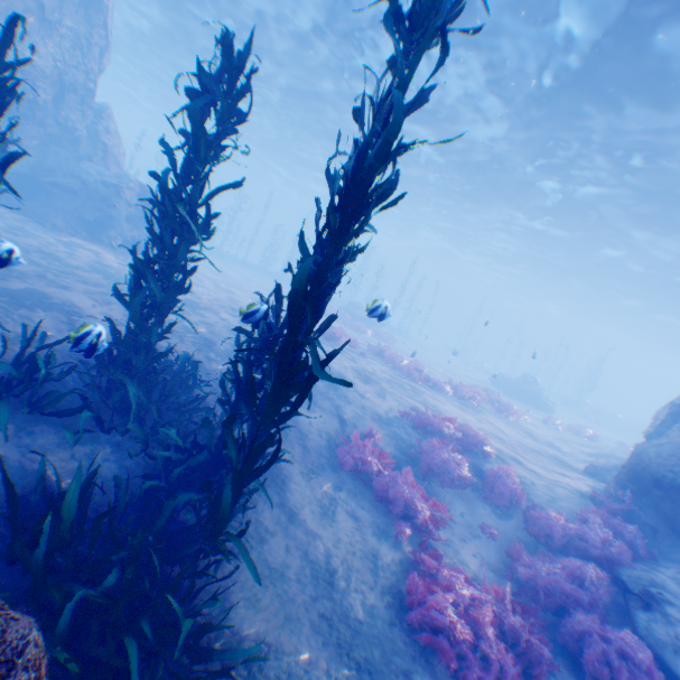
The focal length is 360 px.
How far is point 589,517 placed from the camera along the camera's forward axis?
7.89m

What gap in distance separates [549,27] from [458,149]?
33.4ft

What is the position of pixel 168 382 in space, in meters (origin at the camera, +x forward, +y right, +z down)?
(6.35, -3.06, 0.77)

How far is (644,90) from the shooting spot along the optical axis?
12.5 meters

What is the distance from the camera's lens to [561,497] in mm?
9162

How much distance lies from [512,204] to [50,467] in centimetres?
2936

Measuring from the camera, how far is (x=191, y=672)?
138 inches

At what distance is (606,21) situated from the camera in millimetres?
10817

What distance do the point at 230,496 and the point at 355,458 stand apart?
457 centimetres

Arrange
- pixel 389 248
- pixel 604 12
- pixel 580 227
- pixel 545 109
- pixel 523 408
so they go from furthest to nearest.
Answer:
pixel 389 248, pixel 580 227, pixel 523 408, pixel 545 109, pixel 604 12

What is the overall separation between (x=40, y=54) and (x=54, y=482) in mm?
16944

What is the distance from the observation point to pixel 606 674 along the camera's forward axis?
217 inches

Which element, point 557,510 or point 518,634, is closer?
point 518,634

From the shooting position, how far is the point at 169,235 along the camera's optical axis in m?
5.25

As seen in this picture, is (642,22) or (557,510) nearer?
(557,510)

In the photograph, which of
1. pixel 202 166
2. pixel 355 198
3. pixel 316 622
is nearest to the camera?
pixel 355 198

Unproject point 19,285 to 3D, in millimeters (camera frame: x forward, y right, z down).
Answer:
(7413, -6673, -1134)

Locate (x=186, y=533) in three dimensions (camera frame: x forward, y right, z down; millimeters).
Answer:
(4361, -1895, 2398)

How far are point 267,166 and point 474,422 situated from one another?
151ft

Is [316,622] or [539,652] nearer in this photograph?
[316,622]

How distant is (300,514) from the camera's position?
6.29m

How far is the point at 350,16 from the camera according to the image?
15.0m

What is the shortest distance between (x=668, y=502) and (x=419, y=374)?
9.75m
